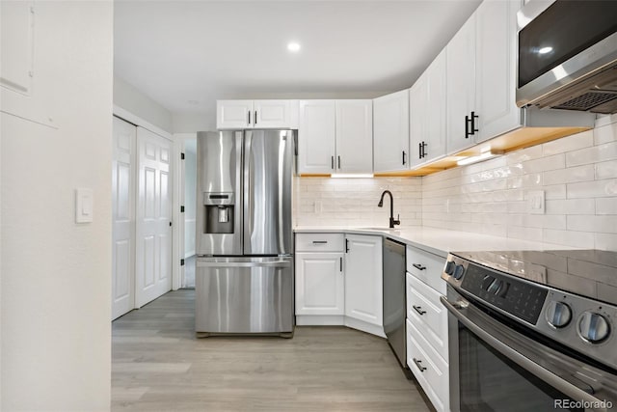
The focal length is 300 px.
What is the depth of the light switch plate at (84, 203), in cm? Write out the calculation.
Edges: (84, 188), (84, 223)
Actual size ≈ 10.6 cm
Size in the image = 223 − 188 = 35 px
Depth = focal length × actual size / size in the image = 300 × 10.6 / 35 = 90.9 cm
